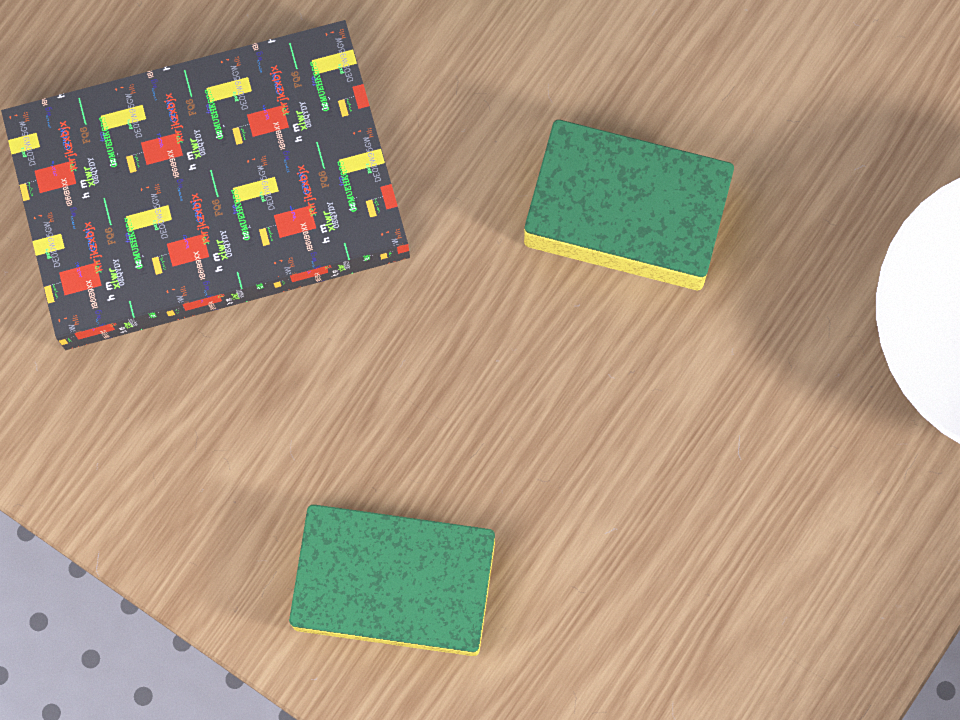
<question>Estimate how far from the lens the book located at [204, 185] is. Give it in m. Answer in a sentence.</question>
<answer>Measured from the camera, the book located at [204, 185] is 1.37 m away.</answer>
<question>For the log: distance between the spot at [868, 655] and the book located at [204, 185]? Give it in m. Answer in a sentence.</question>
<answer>Measured in 3D, the distance from the spot at [868, 655] to the book located at [204, 185] is 0.48 m.</answer>
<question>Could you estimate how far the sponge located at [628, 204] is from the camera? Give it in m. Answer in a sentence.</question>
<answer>The sponge located at [628, 204] lies at roughly 1.36 m from the camera.</answer>
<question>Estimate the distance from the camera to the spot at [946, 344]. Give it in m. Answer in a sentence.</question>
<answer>The distance from the camera to the spot at [946, 344] is 1.37 m.</answer>
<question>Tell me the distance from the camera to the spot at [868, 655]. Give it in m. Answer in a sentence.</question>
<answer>Judging by eye, the spot at [868, 655] is 1.34 m from the camera.</answer>
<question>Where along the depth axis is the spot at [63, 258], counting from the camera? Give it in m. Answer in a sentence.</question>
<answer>The distance from the camera to the spot at [63, 258] is 1.36 m.</answer>
